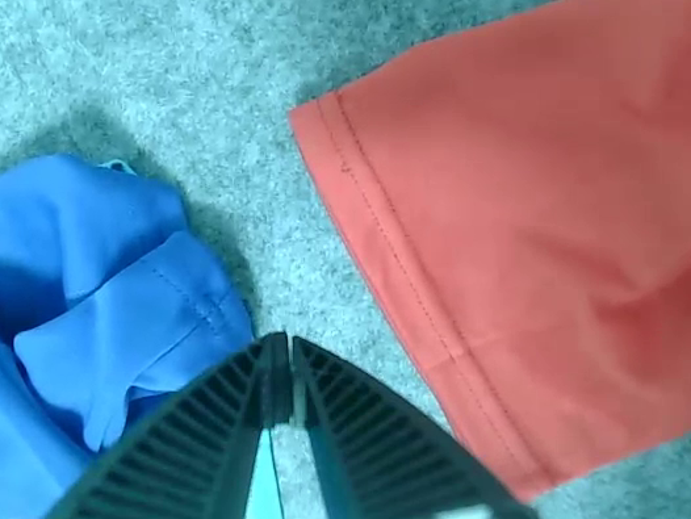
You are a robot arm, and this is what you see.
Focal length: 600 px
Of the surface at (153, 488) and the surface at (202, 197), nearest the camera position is the surface at (153, 488).
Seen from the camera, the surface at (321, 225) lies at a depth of 21 centimeters.
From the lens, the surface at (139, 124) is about 19 centimeters away.
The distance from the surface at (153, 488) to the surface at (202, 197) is 13 centimeters.
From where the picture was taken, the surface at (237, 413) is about 10 centimeters away.
